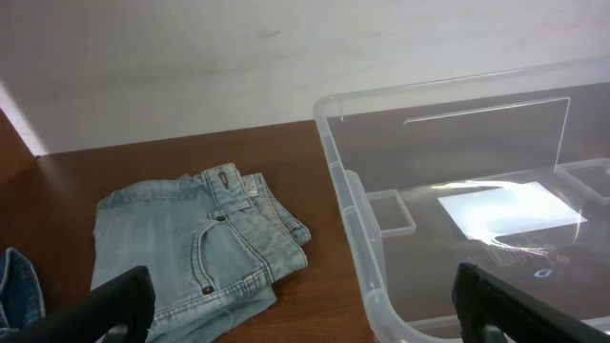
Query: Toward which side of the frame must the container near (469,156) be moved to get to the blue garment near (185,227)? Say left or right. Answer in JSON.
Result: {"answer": "left"}
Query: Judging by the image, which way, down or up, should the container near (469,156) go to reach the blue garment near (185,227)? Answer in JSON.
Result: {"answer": "down"}
